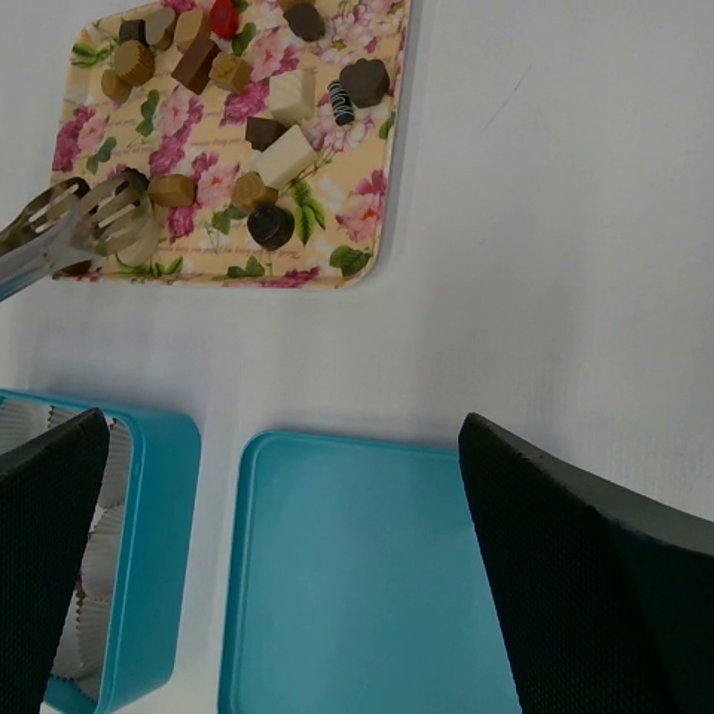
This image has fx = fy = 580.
Question: Moving the tan candy located at (x=173, y=192) which way, left or right, would make it more off-centre in the picture? Format: JSON
Answer: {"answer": "left"}

Question: If the gripper drifted off the dark brown candy located at (x=365, y=81) and ended up over the tan candy located at (x=173, y=192), which way did it drift, right or left? Format: JSON
Answer: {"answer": "left"}

Question: If y coordinates were measured upward from the bottom edge of the photo, which of the tan candy located at (x=173, y=192) or the dark brown candy located at (x=365, y=81) would have the smaller y? Format: JSON
Answer: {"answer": "the tan candy"}

